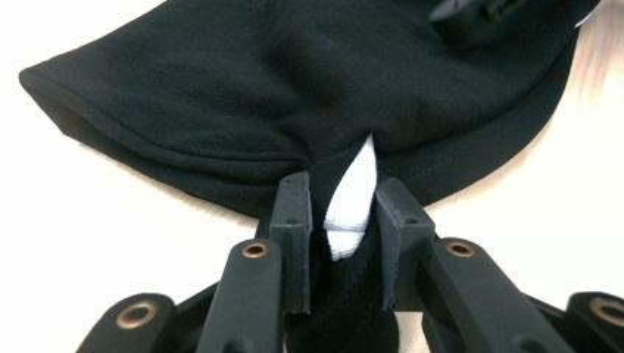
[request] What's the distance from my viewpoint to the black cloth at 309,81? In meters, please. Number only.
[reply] 0.15
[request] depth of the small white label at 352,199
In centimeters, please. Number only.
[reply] 10
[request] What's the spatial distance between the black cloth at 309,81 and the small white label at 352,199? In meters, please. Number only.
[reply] 0.07
